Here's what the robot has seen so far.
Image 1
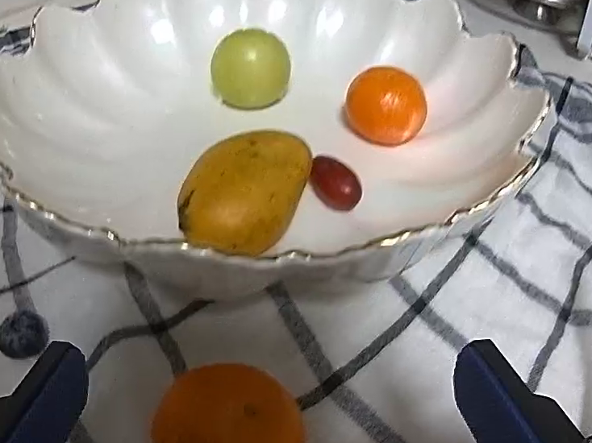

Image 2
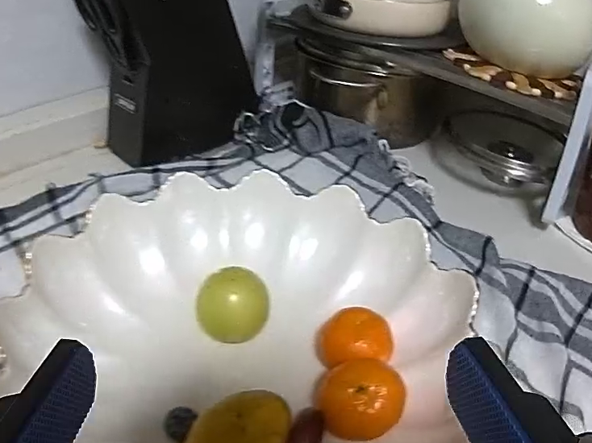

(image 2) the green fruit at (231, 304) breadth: 5 centimetres
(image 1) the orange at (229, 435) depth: 13 centimetres
